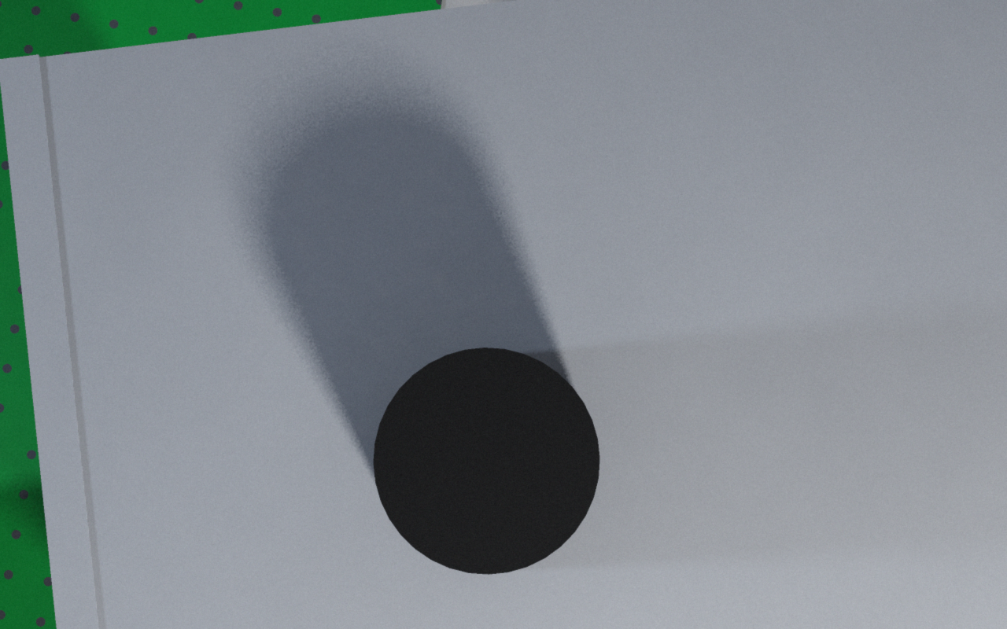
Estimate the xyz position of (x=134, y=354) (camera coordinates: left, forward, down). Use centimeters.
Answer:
(8.1, 50.5, 0.9)

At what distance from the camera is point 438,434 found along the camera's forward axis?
47.5 centimetres

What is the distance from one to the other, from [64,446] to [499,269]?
0.335ft

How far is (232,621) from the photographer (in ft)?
1.641

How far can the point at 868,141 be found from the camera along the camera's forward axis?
0.509m

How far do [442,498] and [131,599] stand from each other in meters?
0.077

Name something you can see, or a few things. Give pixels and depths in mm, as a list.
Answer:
- cylinder [486, 461]: 474 mm

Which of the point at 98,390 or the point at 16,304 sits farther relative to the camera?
the point at 16,304

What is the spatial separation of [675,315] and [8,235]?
390 millimetres

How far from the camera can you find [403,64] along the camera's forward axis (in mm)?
511

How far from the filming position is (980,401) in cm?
50.4

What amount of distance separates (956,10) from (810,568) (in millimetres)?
127

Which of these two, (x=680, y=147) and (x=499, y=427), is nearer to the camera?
(x=499, y=427)

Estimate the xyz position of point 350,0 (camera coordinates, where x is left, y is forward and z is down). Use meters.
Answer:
(0.055, 0.838, -0.114)

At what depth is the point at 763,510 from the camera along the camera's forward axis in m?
0.502

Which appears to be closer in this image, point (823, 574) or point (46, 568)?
point (823, 574)

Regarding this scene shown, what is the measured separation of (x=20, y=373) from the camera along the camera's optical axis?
0.826m

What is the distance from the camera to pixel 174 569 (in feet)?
1.644
